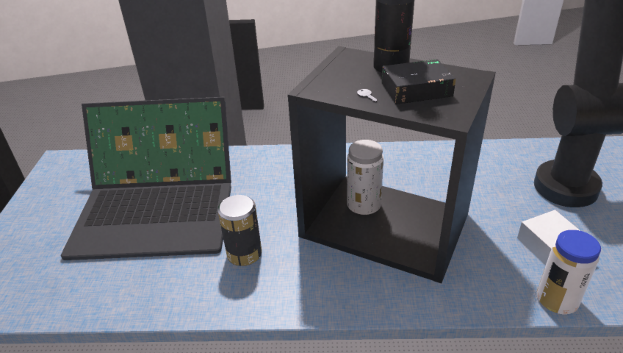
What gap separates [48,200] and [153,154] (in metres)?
0.252

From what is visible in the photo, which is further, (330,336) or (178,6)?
(178,6)

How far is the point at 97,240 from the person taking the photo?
1.005 m

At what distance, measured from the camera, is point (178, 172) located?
112.7 centimetres

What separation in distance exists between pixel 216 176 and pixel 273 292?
334mm

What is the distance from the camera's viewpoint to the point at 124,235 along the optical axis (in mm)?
1013

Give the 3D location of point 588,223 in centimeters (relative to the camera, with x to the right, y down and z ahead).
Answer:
(53.9, 9.1, 100.7)

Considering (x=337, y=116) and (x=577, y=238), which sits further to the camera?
(x=337, y=116)

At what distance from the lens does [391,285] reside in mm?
904

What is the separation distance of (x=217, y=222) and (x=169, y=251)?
0.111 metres

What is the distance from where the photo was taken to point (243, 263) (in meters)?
0.944

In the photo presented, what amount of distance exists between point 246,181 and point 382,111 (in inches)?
18.63

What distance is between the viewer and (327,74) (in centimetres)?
86.6

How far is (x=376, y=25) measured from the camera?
829mm

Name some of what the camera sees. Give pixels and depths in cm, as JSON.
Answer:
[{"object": "laptop", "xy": [153, 179], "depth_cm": 112.9}, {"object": "key", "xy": [366, 94], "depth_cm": 80.2}, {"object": "can", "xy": [240, 229], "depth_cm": 89.4}, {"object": "jar", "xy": [364, 176], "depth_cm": 96.3}]

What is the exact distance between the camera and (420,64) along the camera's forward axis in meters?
0.814

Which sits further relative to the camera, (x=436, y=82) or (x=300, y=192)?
(x=300, y=192)

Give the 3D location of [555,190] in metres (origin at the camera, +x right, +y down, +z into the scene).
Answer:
(0.489, 0.029, 1.037)
